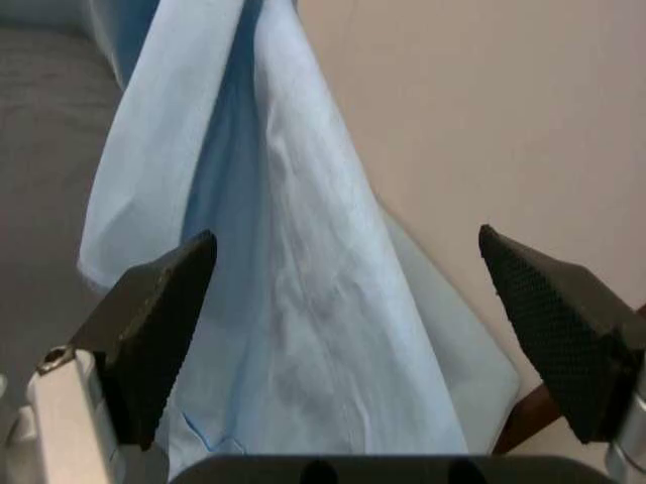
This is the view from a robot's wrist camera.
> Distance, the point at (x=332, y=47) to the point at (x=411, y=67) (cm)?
21.5 cm
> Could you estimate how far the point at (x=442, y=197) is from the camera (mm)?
710 mm
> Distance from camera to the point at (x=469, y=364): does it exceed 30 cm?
yes
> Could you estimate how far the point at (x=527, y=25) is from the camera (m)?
0.538 m
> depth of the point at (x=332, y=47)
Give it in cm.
80.0 cm
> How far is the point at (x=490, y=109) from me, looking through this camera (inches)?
23.9 in
